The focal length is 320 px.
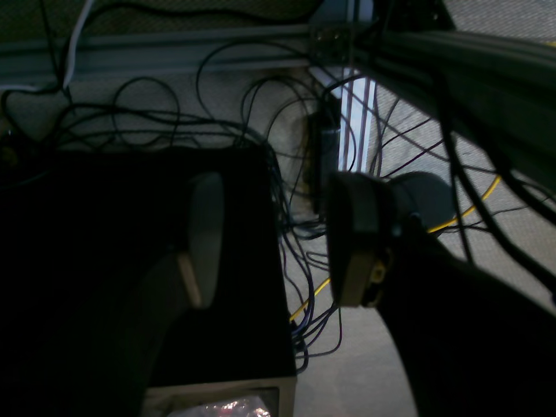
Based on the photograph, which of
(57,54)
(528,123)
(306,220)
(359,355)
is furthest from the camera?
(359,355)

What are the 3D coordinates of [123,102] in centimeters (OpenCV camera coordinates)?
(-29.2, -20.1, 60.0)

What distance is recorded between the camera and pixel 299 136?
2.147 ft

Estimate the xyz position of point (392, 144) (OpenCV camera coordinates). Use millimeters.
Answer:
(247, -138, 675)

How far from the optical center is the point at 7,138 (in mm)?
615

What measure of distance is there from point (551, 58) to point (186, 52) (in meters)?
0.484

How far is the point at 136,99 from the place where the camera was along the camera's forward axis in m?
0.598

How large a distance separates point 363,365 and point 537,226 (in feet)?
2.239

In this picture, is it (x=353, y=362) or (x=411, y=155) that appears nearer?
(x=411, y=155)

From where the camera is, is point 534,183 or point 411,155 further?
point 411,155

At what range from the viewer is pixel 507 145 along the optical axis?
0.200 m

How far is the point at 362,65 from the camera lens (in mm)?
411

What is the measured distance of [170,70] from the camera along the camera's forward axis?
1.723 feet

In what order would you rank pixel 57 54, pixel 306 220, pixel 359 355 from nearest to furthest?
pixel 57 54 → pixel 306 220 → pixel 359 355

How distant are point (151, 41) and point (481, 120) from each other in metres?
0.496

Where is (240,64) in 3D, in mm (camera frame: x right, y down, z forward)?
(-63, -240, 527)

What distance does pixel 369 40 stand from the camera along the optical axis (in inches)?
14.65

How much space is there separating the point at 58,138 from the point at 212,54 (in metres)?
0.359

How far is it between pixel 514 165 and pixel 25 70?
2.182ft

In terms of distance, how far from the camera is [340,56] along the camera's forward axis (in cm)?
51.9

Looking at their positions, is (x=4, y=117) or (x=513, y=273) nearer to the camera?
(x=4, y=117)

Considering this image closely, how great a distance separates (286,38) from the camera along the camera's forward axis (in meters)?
0.517

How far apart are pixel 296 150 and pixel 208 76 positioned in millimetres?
223
